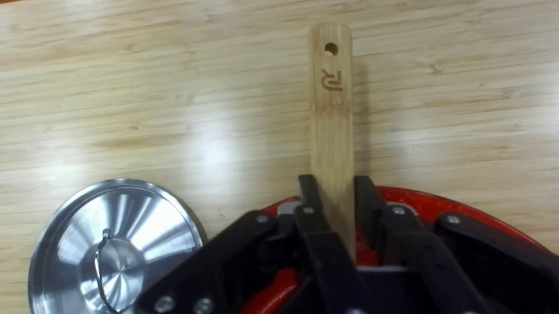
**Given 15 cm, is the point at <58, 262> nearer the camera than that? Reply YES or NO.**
NO

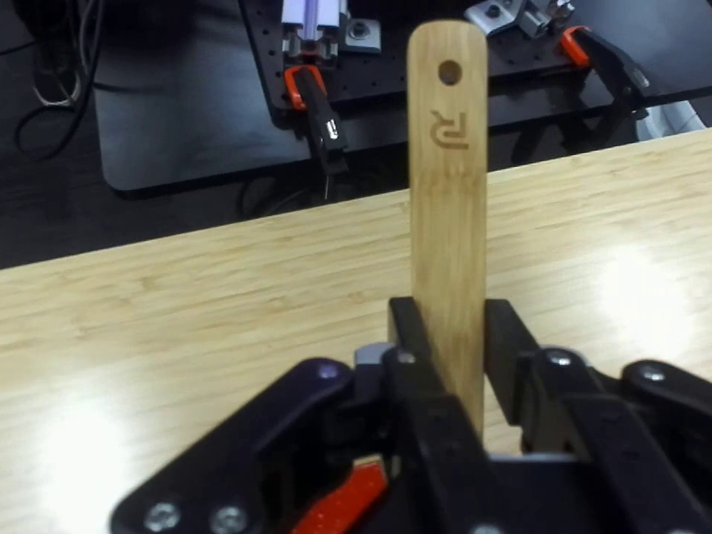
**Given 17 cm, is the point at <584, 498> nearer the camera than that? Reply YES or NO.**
YES

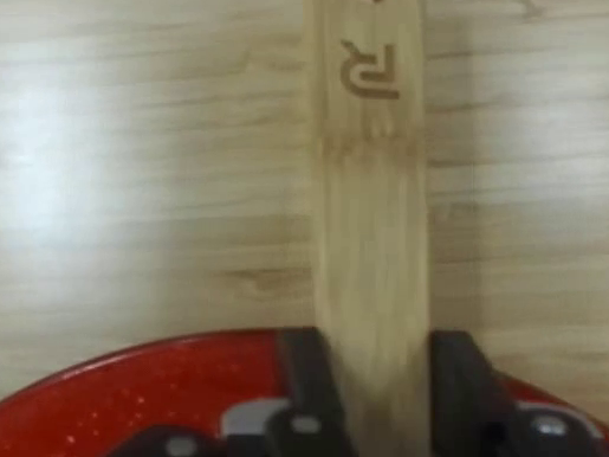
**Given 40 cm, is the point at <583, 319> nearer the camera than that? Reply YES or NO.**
YES

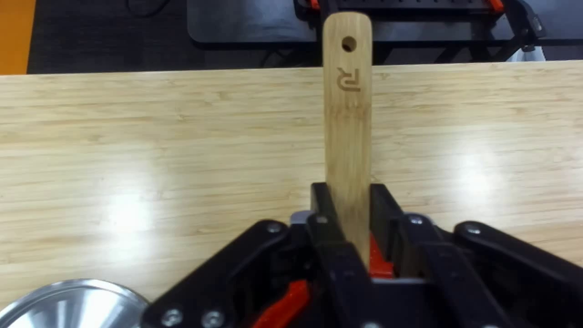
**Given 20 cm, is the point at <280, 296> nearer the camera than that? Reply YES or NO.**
YES

